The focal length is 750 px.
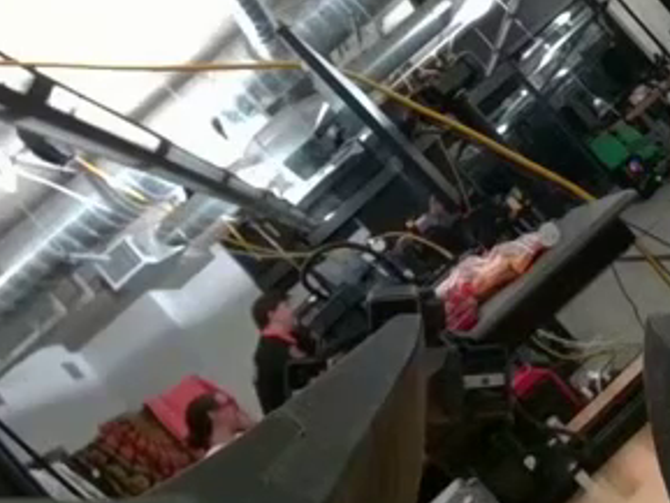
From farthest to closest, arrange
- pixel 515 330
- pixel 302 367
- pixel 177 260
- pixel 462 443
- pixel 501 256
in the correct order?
pixel 177 260 > pixel 501 256 > pixel 515 330 > pixel 462 443 > pixel 302 367

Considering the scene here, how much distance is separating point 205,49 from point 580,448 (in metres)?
4.06

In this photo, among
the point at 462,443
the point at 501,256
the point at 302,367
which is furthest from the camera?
the point at 501,256

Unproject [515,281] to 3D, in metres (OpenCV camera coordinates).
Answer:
(0.281, 0.047, 1.142)

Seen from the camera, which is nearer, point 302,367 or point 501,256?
point 302,367

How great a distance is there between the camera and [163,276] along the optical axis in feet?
15.61

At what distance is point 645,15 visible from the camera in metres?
4.56

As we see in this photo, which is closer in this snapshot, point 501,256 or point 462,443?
point 462,443

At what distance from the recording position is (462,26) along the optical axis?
4898 millimetres

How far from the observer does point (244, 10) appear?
4.16m

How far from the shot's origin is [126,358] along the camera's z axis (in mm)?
4681

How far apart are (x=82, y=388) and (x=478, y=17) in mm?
3328

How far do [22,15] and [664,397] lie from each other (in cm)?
371.1

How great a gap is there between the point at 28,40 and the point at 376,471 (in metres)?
3.83

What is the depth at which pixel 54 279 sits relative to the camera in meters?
4.75

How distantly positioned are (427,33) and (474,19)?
0.33 metres

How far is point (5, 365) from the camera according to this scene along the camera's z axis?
4.67 meters

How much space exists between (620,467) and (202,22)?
3938mm

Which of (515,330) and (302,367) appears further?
(515,330)

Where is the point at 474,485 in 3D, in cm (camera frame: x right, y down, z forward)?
(16.0, 26.6, 85.5)

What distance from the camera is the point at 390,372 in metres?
0.09

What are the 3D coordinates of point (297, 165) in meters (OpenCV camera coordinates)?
(-0.211, -0.547, 4.869)

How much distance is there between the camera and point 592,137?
4.80 m
